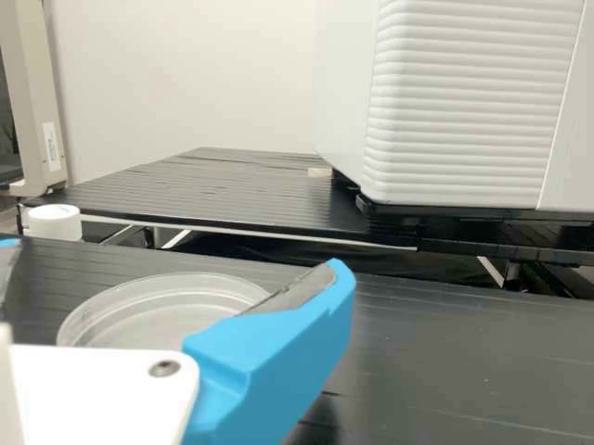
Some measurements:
Question: Taking depth into account, what's the distance between the spot at pixel column 455, row 298 and the spot at pixel column 158, row 116 in cm? Digits only.
Answer: 92

Question: The spot at pixel column 545, row 394 or the spot at pixel column 314, row 177: which one is nearer the camera?
Answer: spot at pixel column 545, row 394

Question: Guess how far the spot at pixel column 562, row 147 is from the lens. [cm] Digits only.
Answer: 30

Question: Give the depth of the spot at pixel column 588, row 171 relative to the camera. [cm] Digits only.
Answer: 31

Question: Checking: how far is the spot at pixel column 158, row 116 from my camera right now in cm? Digits only.
Answer: 101

Question: depth of the spot at pixel column 455, row 298
[cm] Digits only.
Answer: 26

Question: Distance between the spot at pixel column 545, row 394 and the spot at pixel column 45, row 193 please
[cm] Digits only.
Answer: 46

